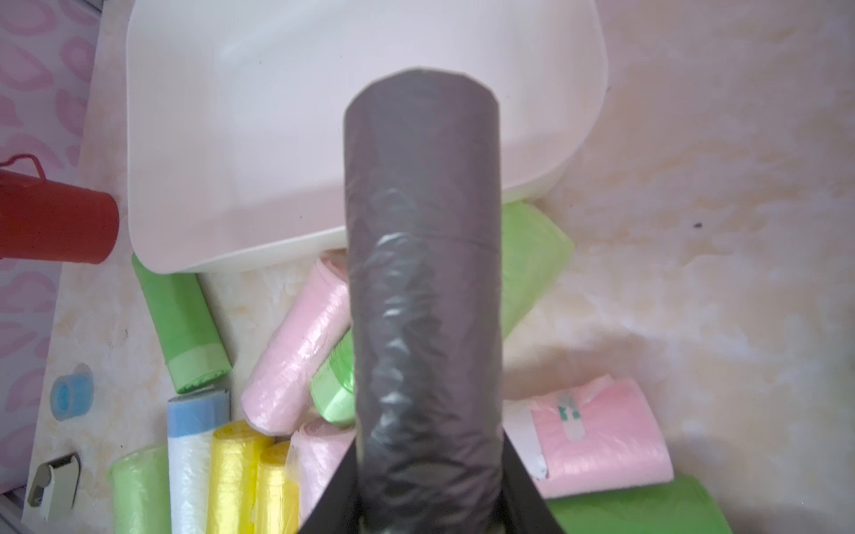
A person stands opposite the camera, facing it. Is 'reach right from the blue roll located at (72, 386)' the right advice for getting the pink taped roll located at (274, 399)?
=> no
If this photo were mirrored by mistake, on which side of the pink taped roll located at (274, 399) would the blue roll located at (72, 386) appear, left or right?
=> right
